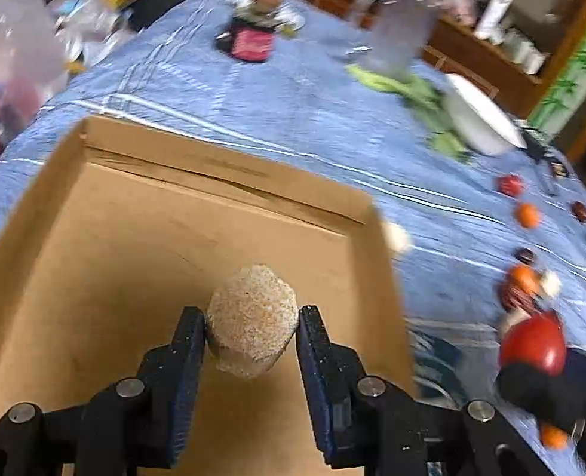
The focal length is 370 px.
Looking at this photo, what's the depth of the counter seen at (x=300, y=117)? 33.0cm
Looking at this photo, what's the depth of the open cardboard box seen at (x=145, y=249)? 19.9cm
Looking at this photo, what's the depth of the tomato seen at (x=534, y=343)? 11.1cm
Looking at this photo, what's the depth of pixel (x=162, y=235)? 20.9cm
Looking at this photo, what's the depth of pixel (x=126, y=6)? 81.7cm
